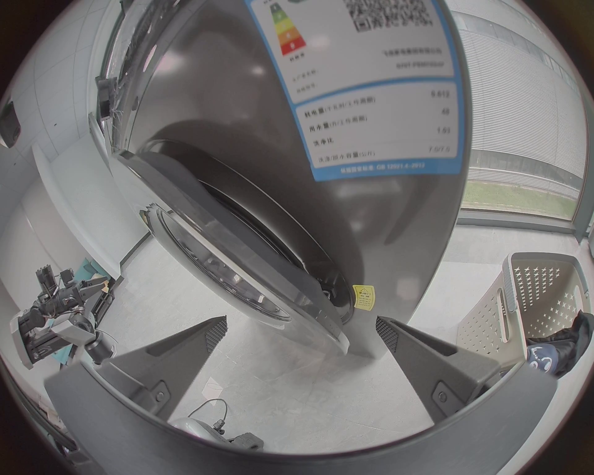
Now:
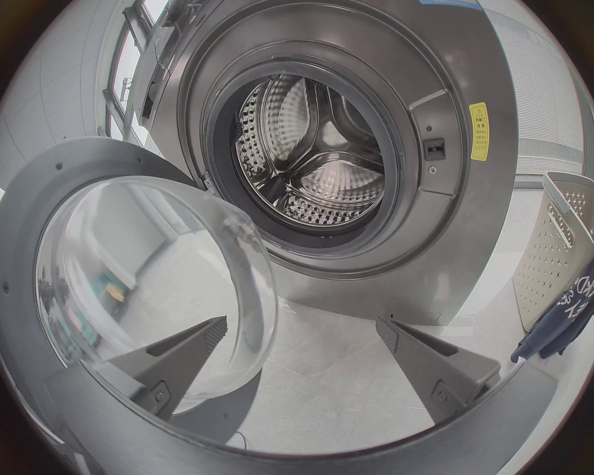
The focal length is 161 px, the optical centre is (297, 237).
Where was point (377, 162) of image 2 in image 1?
hidden
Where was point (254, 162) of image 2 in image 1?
hidden
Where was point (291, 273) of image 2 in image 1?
hidden
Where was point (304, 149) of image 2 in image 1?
hidden
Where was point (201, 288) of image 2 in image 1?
[183, 288]
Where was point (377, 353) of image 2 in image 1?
[318, 371]
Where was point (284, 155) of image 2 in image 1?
hidden
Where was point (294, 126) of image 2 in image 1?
hidden
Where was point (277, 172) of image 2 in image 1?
hidden
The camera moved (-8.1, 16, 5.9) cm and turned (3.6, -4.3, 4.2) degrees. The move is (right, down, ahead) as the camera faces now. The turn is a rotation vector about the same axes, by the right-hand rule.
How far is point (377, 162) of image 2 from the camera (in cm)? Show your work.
Match in image 1: hidden, so can't triangulate
Depth ≈ 39.3 cm
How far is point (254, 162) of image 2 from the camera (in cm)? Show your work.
Match in image 1: hidden, so can't triangulate
Depth ≈ 50.7 cm
